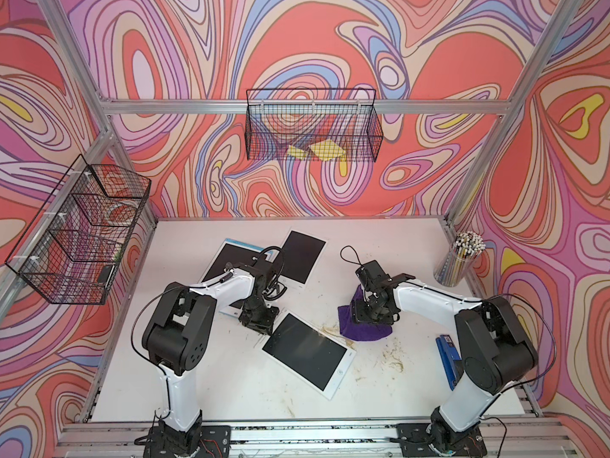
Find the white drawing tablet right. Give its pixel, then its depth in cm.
(318, 359), 88.3 cm
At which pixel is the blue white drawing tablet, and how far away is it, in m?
(240, 253), 1.127 m
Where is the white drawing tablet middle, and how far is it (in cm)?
(300, 252), 113.4 cm
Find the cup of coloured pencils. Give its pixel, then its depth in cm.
(452, 266), 97.0 cm
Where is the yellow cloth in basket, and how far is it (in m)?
(327, 150), 0.926 m
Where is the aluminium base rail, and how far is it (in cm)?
(318, 456), 73.9 cm
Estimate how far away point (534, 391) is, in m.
0.86
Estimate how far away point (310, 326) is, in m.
0.94
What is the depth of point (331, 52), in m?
0.83
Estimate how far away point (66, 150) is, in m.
0.79
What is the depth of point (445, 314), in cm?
55.2
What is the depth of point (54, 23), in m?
0.73
